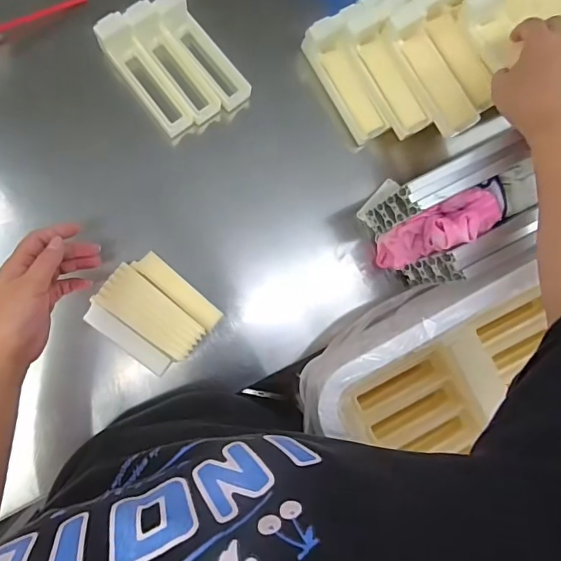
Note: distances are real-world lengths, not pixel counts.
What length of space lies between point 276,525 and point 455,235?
0.993 feet

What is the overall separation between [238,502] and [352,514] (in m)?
0.060

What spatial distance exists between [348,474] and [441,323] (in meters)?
0.192

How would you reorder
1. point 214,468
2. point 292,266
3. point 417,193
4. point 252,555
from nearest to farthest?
point 252,555 < point 214,468 < point 417,193 < point 292,266

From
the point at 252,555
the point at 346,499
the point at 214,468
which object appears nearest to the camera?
the point at 252,555

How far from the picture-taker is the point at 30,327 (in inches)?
14.04

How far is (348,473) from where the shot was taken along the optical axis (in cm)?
26.2

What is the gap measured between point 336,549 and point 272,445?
0.076m

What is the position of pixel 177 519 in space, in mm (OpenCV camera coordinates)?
(-56, 127, 247)

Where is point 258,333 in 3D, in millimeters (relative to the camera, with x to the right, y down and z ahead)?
(-57, 124, 1091)

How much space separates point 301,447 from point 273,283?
0.835m

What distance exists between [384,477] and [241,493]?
0.077m

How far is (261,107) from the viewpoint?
104.6 cm

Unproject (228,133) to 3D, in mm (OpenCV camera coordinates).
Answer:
(-125, -344, 1038)

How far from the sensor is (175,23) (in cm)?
51.1

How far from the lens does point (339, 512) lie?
0.783 ft

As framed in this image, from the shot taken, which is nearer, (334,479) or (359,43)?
(334,479)

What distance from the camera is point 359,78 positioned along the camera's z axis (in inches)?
21.00

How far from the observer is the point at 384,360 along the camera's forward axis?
0.398 meters

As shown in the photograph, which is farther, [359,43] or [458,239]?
[359,43]

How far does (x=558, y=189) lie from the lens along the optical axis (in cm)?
36.3

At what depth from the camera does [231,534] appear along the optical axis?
0.765 feet

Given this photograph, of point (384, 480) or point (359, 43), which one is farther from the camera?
point (359, 43)
